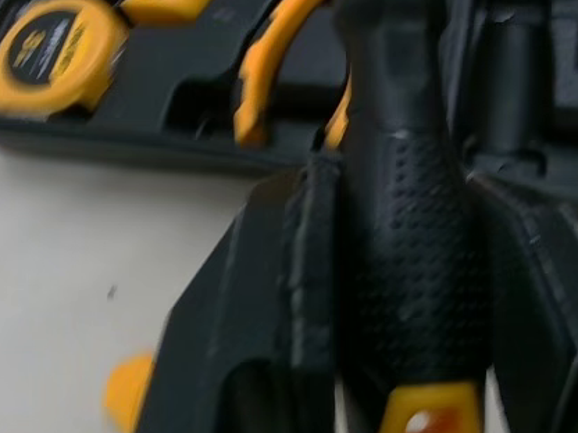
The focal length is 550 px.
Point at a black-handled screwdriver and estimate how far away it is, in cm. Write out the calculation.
Position in the image: (416, 353)
Edges: (341, 185), (465, 183)
Size in the image = sqrt((465 - 341)^2 + (185 - 183)^2) = 124 px
Physical size: about 1.8 cm
Depth = focal length * physical size / size in the image = 550 * 1.8 / 124 = 8.0 cm
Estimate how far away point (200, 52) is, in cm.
22.2
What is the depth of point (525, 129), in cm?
19.5
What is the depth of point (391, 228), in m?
0.077
